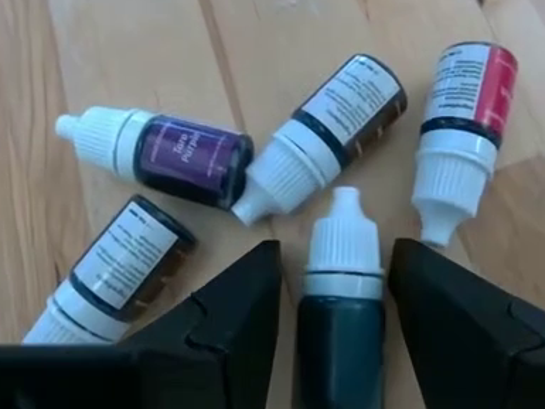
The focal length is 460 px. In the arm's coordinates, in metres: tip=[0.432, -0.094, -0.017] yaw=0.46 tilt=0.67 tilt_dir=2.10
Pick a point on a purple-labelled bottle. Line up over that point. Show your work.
Purple-labelled bottle: pixel (180, 156)
Spot straight below the gripper: (341, 262)
Offset right in the picture ≈ -0.035 m
Offset up in the picture ≈ 0.020 m
Picture right, in the arm's axes = (cos(yaw), sin(yaw)) = (cos(0.46), sin(0.46)) = (0.896, 0.444)
Picture up, in the arm's axes = (-sin(yaw), cos(yaw)) = (-0.444, 0.896)
Move = offset right × picture right + offset up × picture up = -0.035 × (0.896, 0.444) + 0.020 × (-0.444, 0.896) = (-0.040, 0.002) m
Goal = tip + move = (0.432, -0.094) + (-0.040, 0.002) = (0.392, -0.092) m
Distance to move = √((-0.040)² + 0.002²) = 0.040 m
Already lined up (within 0.02 m)? 0.040 ≥ 0.02, so no
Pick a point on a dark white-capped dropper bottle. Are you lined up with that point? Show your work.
Dark white-capped dropper bottle: pixel (339, 375)
Spot straight below the gripper: (341, 262)
Offset right in the picture ≈ -0.001 m
Offset up in the picture ≈ -0.024 m
Picture right, in the arm's axes = (cos(yaw), sin(yaw)) = (cos(0.46), sin(0.46)) = (0.896, 0.444)
Picture up, in the arm's axes = (-sin(yaw), cos(yaw)) = (-0.444, 0.896)
Move = offset right × picture right + offset up × picture up = -0.001 × (0.896, 0.444) + (-0.024) × (-0.444, 0.896) = (0.010, -0.022) m
Goal = tip + move = (0.432, -0.094) + (0.010, -0.022) = (0.442, -0.116) m
Distance to move = √(0.010² + (-0.022)²) = 0.024 m
Lined up (within 0.02 m)? 0.024 ≥ 0.02, so no
